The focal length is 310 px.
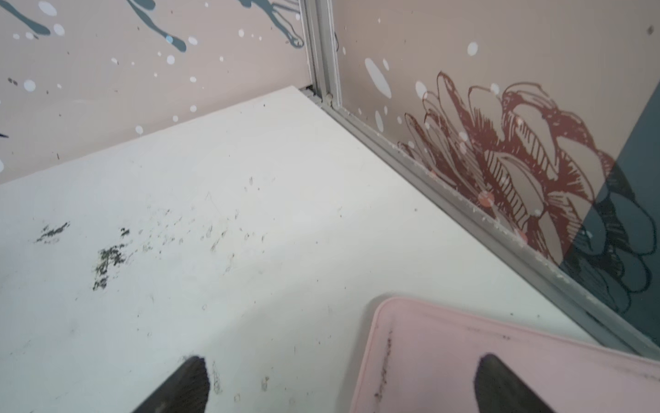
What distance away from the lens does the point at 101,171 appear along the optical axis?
39.8 centimetres

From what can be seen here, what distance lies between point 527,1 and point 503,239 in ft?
0.669

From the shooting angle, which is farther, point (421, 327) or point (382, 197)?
point (382, 197)

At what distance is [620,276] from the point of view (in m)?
0.233

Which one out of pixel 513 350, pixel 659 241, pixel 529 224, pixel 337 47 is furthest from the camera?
pixel 337 47

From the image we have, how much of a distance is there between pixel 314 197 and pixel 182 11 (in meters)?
0.310

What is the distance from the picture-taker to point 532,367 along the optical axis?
0.164 m

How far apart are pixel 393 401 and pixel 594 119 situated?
0.691 feet

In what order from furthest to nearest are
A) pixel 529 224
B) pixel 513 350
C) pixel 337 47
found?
pixel 337 47
pixel 529 224
pixel 513 350

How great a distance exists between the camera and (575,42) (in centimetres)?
18.8

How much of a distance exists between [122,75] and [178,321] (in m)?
0.342

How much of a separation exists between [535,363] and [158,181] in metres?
0.384

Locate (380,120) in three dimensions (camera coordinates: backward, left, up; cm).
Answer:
(-44.7, -7.5, 11.9)

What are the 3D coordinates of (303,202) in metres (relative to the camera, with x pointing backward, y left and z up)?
(-0.317, 0.026, 0.005)

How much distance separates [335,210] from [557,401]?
0.204m

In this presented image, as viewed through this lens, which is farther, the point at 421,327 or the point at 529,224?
the point at 529,224

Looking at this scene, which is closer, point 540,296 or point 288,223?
point 540,296

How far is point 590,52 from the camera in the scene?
0.184 metres

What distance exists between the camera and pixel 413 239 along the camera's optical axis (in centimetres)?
26.7

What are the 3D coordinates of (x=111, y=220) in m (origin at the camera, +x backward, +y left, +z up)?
(-0.330, 0.225, -0.013)

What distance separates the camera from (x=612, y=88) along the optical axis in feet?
0.597

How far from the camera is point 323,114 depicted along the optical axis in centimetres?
43.7

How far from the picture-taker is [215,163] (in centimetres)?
38.1
